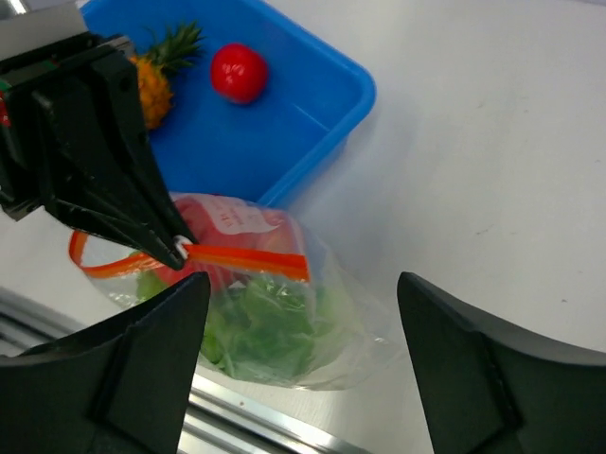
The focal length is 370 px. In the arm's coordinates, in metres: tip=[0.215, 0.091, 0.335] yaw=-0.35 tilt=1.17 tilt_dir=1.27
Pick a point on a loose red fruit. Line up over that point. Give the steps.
Loose red fruit: pixel (236, 73)
Where the gripper would land: (327, 313)
Offset right in the image ~ -0.120 m
Offset up in the image ~ 0.327 m
Image right, in the arm's axes = (cos(yaw), sin(yaw)) = (cos(-0.35), sin(-0.35)) = (0.939, -0.343)
Image up, in the arm's axes = (-sin(yaw), cos(yaw)) = (0.343, 0.939)
Move = offset right * image right + offset up * image up = -0.120 * (0.939, -0.343) + 0.327 * (0.343, 0.939) = (-0.001, 0.348) m
New position = tip + move = (0.215, 0.091) + (-0.001, 0.348) = (0.214, 0.439) m
Distance to move = sqrt((-0.001)**2 + 0.348**2) = 0.348 m
Already lined up (within 0.02 m)? 0.348 >= 0.02, so no
